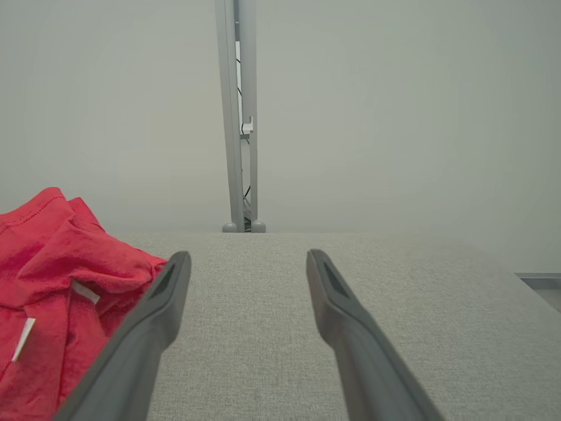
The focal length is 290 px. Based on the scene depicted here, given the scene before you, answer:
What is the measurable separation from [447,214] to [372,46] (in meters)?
0.450

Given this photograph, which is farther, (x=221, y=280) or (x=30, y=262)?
(x=221, y=280)

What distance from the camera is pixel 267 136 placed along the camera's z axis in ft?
2.265

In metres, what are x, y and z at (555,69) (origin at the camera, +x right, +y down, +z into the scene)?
(0.572, -0.292, 0.662)

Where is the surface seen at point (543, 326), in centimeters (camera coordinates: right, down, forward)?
(26.8, 11.9, 30.7)

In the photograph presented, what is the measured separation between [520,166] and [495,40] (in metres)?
0.294

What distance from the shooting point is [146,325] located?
6.9 cm

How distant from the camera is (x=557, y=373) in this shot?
0.253m

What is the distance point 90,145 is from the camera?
0.647m

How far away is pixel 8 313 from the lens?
172 mm

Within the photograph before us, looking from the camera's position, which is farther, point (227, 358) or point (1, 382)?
point (227, 358)

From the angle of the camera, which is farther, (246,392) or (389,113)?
(389,113)

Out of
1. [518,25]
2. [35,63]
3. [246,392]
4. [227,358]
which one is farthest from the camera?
[518,25]

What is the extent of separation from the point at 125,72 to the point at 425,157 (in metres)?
0.703

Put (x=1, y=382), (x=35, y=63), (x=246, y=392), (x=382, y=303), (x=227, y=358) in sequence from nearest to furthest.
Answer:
(x=1, y=382), (x=246, y=392), (x=227, y=358), (x=382, y=303), (x=35, y=63)

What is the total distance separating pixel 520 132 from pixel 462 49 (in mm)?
240

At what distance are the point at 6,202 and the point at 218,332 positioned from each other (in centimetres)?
80.3

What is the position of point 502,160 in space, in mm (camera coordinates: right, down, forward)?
(516, -115, 736)

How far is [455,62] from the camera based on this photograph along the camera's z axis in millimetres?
650

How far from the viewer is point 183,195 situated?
716 mm

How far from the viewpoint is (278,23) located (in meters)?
0.605

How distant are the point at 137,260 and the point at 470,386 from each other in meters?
0.296

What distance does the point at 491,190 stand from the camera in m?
0.767
